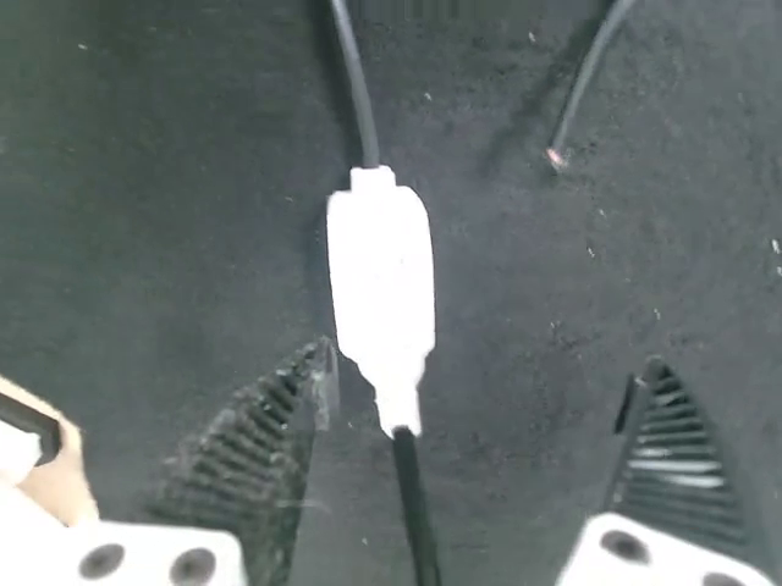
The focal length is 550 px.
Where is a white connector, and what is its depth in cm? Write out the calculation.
Position in the image: (381, 265)
Edge pixels: (333, 305), (433, 297)
Span in pixels = sqrt((433 - 333)**2 + (305 - 297)**2) = 100 px
Actual span ~ 3.1 cm
Depth = focal length * actual span / span in pixels = 550 * 3.1 / 100 = 17.1 cm
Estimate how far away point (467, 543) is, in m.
0.239
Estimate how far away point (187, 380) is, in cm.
19.4
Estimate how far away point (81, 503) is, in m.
0.210
